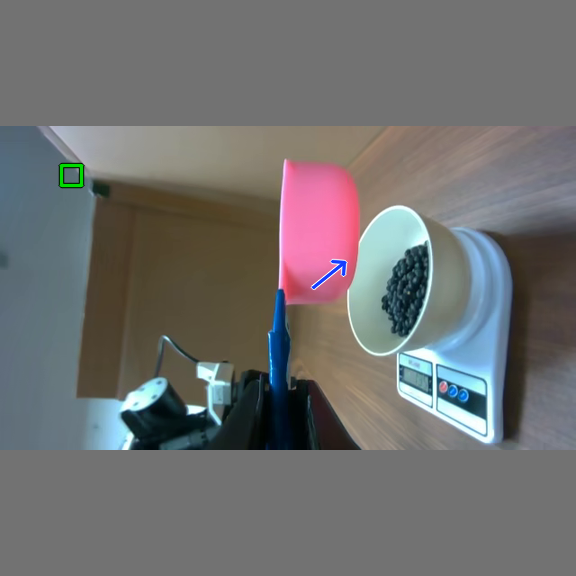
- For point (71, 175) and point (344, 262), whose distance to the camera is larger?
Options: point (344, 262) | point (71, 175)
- point (71, 175)
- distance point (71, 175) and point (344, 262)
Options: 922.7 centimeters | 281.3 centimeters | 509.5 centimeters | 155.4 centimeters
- 281.3 centimeters
